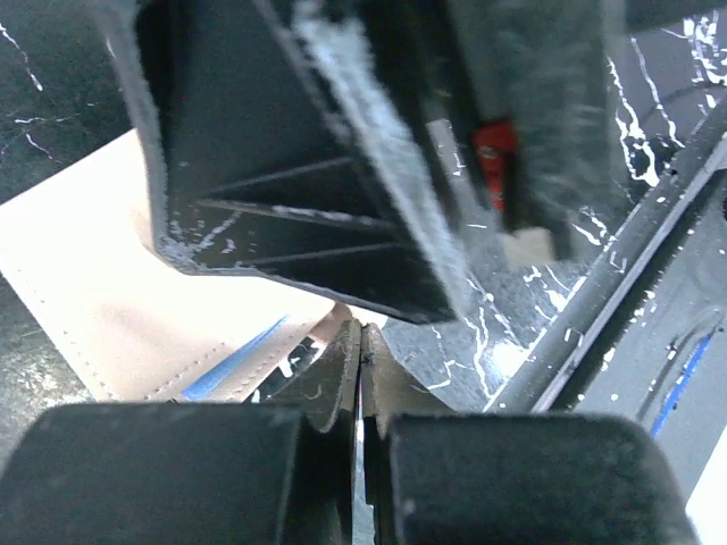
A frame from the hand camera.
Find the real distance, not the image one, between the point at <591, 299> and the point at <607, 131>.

Straight line: 22.0 cm.

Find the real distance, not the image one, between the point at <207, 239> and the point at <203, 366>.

Straight line: 5.1 cm.

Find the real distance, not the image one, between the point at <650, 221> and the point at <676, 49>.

Straight line: 10.9 cm.

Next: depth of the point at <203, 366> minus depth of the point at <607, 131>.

Depth difference is 8.7 cm.

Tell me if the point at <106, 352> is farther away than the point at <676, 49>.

no

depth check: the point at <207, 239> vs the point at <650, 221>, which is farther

The point at <650, 221> is further away.

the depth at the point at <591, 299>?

24.1 cm from the camera.

